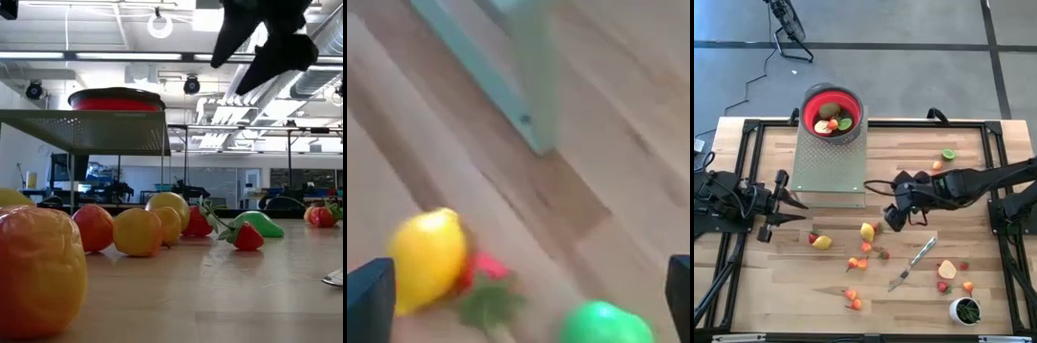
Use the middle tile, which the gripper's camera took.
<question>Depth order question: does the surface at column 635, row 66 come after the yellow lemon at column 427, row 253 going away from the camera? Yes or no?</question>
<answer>Yes.</answer>
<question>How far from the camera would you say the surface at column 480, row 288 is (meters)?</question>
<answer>The surface at column 480, row 288 sits about 0.253 meters away.</answer>
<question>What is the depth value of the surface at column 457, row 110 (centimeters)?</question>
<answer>I'd estimate 31.9 centimeters.</answer>
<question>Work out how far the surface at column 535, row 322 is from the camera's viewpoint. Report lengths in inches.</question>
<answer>Estimated at 10.8 inches.</answer>
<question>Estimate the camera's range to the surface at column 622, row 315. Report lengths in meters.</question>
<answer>Its depth is about 0.255 meters.</answer>
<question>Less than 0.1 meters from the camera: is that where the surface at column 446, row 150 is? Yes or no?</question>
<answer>No.</answer>
